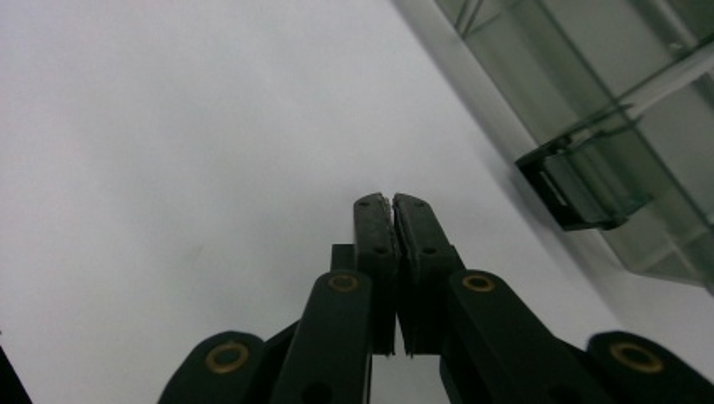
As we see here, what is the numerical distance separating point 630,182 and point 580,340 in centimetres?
5.9

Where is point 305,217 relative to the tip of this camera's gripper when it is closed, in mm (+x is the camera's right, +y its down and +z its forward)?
(-26, -3, 10)

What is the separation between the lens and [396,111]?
124mm

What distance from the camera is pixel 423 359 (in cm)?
11.7

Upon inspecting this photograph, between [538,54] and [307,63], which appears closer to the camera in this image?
[538,54]

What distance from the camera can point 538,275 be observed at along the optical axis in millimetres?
117

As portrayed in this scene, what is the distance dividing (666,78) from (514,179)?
0.165 ft

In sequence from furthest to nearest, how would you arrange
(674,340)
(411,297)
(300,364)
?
(674,340), (411,297), (300,364)

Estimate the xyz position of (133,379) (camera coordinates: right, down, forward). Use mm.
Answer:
(-73, 58, 120)

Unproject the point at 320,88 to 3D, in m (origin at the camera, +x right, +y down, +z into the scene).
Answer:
(-0.012, -0.039, 0.126)

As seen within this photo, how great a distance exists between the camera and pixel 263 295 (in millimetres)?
120

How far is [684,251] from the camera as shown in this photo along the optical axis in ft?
0.270

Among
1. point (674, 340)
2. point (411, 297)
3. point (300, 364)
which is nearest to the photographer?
point (300, 364)

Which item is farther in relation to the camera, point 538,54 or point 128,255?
point 128,255

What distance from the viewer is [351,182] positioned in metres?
0.123

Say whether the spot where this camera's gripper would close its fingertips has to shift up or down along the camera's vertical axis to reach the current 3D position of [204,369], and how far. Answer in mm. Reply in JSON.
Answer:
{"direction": "down", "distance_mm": 17}

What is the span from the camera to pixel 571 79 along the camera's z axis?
0.084m

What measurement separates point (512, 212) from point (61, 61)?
0.166 metres

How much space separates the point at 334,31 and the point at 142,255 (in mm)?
101

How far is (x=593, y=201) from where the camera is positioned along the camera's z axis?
9.2 cm

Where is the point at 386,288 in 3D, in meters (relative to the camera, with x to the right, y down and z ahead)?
(0.007, 0.018, 0.078)

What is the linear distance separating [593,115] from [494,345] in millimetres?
62

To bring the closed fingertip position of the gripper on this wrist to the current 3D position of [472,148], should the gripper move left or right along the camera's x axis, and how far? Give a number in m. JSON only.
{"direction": "right", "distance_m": 0.030}

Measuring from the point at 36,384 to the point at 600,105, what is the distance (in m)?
0.185

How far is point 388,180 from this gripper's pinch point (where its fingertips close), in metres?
0.018

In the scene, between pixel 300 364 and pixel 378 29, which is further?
pixel 378 29

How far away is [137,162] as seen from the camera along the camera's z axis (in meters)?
0.126
